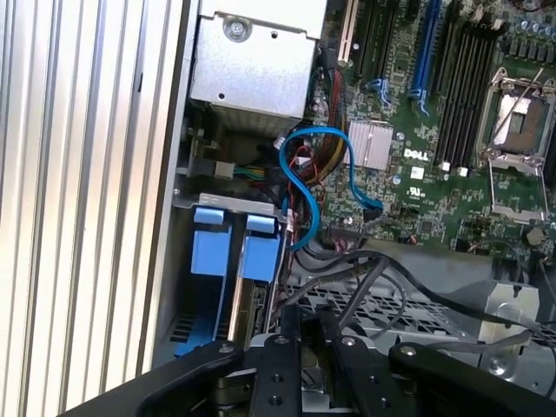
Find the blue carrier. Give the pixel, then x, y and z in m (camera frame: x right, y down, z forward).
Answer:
(261, 252), at (-0.009, 0.024, 0.208)

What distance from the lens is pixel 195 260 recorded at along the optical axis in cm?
20.4

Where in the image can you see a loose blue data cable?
[301,187]

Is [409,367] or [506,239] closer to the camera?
[409,367]

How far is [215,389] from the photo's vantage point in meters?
0.097

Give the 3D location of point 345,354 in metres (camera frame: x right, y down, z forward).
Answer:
(0.020, 0.041, 0.099)

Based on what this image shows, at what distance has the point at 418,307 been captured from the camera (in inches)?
14.11

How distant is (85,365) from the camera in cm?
35.6

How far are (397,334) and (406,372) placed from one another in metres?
0.213

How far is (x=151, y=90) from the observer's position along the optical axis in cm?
33.3

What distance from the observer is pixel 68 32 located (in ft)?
1.037

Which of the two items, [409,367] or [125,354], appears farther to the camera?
[125,354]

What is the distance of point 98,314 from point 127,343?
0.043 m

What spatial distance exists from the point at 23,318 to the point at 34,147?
0.171m

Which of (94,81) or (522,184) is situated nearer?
(94,81)

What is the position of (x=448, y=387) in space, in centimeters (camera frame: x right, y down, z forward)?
(4.3, 4.4, 8.6)

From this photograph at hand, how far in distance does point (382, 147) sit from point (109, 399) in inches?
12.42

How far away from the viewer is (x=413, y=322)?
0.310 metres

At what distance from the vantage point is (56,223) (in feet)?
1.101
